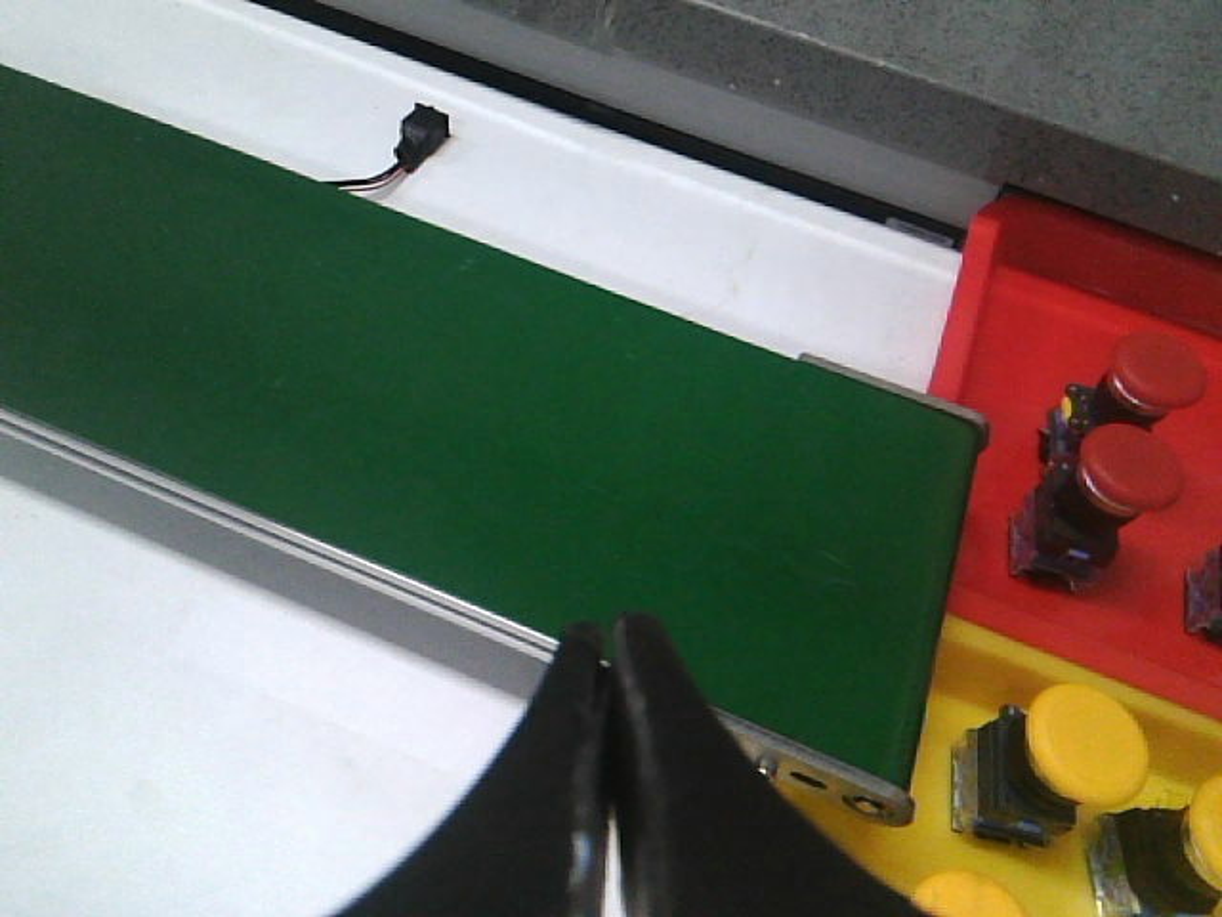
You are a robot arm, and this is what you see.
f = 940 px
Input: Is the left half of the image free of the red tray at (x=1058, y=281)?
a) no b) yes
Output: b
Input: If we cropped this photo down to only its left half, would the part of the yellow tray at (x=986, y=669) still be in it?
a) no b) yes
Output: a
